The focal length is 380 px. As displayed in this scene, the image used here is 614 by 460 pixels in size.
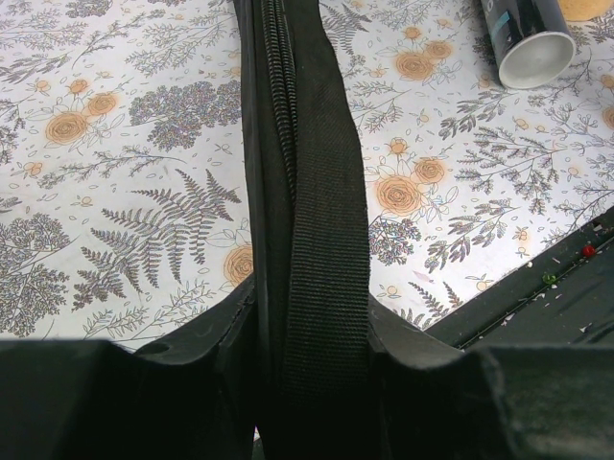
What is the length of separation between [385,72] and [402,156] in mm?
114

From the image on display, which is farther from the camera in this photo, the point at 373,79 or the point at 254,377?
the point at 373,79

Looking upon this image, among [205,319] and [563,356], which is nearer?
[563,356]

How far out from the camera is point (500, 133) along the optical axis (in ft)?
1.214

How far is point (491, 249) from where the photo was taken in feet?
1.030

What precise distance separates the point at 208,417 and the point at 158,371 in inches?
1.05

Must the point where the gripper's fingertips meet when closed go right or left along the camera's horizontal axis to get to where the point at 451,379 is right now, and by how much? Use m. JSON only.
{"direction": "right", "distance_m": 0.018}

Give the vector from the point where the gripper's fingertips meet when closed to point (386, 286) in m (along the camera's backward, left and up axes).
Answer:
(-0.149, -0.064, -0.023)

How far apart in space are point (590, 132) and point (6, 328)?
1.798ft

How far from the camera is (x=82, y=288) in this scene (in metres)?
0.292

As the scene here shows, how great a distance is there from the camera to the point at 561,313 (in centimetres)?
28.9

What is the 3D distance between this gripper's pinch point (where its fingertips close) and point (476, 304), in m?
0.201

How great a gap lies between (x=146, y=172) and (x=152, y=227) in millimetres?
58

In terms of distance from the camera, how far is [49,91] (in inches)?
15.11

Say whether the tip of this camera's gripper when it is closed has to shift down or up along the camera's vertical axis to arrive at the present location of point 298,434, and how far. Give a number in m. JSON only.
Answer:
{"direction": "down", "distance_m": 0.027}

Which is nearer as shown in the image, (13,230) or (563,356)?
(563,356)

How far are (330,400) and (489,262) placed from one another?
0.267m

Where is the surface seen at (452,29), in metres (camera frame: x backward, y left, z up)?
(-0.440, -0.171, 0.243)

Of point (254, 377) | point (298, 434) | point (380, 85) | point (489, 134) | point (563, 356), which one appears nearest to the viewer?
point (563, 356)

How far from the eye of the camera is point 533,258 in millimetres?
311

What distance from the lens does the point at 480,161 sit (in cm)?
35.5

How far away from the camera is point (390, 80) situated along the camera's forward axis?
0.399 meters

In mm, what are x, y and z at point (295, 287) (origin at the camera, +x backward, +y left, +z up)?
(-88, 3, -13)

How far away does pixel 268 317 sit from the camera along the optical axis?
0.315 ft

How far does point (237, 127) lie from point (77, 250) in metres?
0.180

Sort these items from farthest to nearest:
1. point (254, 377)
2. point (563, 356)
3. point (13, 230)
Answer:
point (13, 230), point (254, 377), point (563, 356)

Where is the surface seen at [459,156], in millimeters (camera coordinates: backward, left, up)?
(-356, -144, 74)
